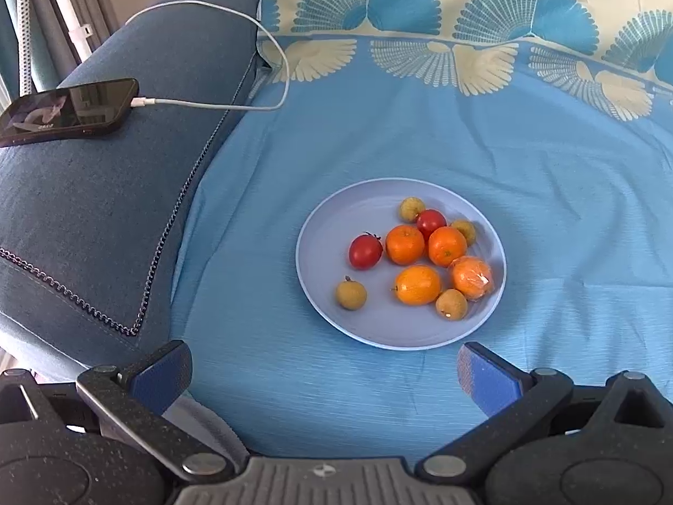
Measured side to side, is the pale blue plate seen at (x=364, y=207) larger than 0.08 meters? Yes.
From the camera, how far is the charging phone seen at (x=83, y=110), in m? Approximately 0.312 meters.
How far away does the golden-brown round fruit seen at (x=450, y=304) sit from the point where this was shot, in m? Approximately 0.335 meters.
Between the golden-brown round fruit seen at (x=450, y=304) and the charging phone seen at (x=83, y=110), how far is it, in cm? Approximately 37.0 centimeters.
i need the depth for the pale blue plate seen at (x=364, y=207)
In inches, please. Approximately 16.6 inches.
